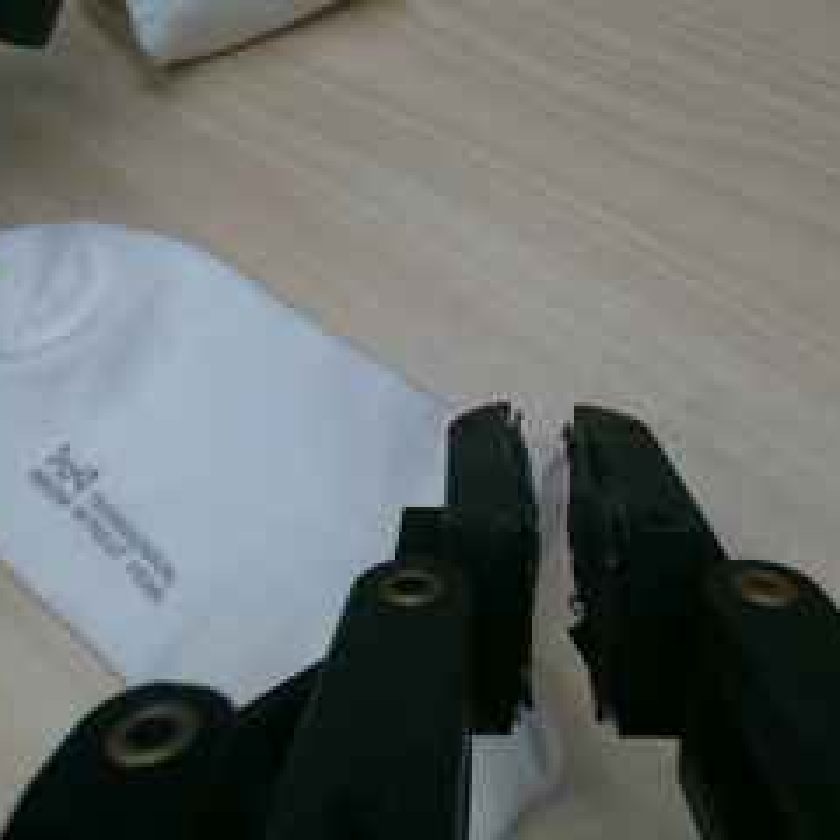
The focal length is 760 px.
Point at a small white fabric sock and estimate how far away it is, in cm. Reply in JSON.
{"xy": [183, 460], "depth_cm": 16.3}
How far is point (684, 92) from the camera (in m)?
0.205
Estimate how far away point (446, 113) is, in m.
0.208
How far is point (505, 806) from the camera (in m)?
0.120
